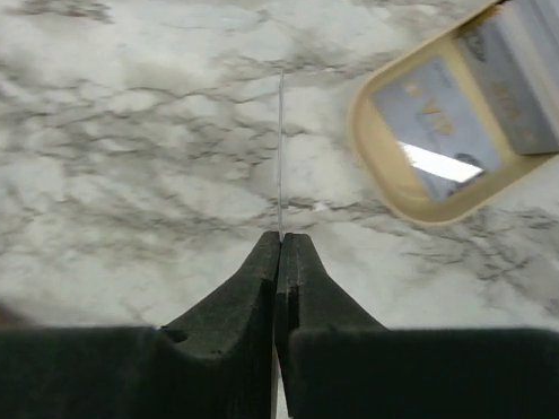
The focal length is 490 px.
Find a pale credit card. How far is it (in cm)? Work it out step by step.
Pixel: (422, 104)
Edges: (405, 74), (469, 182)
Apparent size = √((469 - 405)² + (182 - 74)²) = 126 px
Actual size ≈ 8.4 cm
Depth = focal length × actual size / apparent size = 490 × 8.4 / 126 = 32.7 cm
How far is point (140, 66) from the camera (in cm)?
33.0
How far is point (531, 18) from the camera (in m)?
0.27
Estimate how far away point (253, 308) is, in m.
0.09
